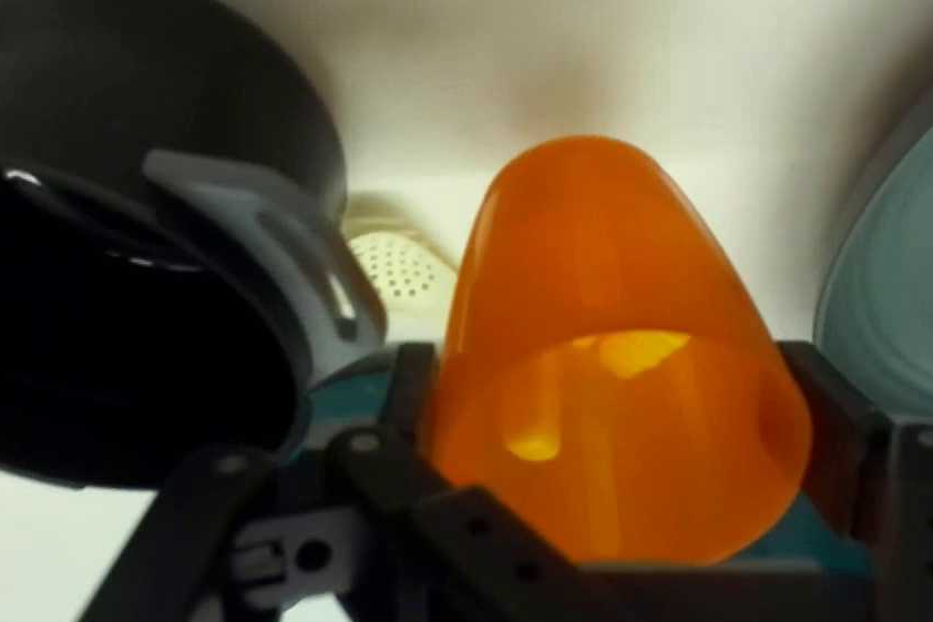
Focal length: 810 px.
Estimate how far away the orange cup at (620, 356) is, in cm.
14.1
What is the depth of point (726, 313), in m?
0.138
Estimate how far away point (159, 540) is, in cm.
9.8
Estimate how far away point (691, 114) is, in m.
0.227
